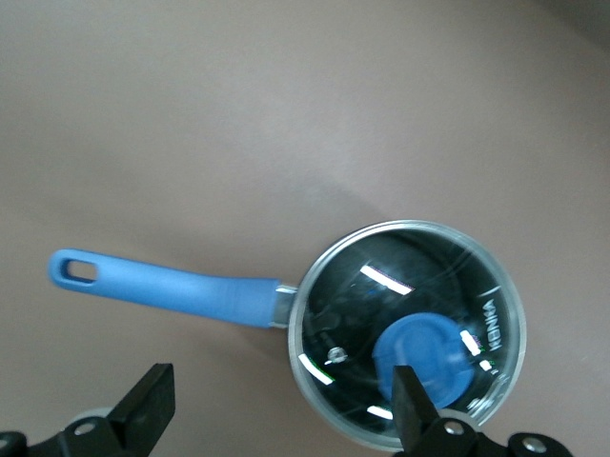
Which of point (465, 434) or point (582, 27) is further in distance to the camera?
point (582, 27)

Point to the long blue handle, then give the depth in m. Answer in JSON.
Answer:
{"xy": [172, 290], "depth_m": 0.264}

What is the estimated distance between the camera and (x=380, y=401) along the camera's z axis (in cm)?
28.7

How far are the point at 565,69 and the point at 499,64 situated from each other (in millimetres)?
61

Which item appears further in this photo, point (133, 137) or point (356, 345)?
point (133, 137)

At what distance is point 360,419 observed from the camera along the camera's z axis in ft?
0.91

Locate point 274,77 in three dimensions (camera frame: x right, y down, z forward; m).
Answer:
(-0.032, -0.147, 0.348)

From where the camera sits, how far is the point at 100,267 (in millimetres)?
260

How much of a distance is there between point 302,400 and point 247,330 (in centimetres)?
8.7

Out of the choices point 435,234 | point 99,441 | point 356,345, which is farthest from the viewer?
point 356,345

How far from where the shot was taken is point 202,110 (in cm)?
35.0

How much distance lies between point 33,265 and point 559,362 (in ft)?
1.70

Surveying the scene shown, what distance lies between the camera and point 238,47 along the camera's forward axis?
1.141 feet

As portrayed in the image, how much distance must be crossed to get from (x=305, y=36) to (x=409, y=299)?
25.9 cm

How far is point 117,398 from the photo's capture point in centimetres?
36.0

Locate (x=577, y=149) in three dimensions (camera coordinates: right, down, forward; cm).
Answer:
(25.4, -7.9, 34.5)

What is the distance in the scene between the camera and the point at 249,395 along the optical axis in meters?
0.36

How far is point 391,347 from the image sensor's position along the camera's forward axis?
226mm
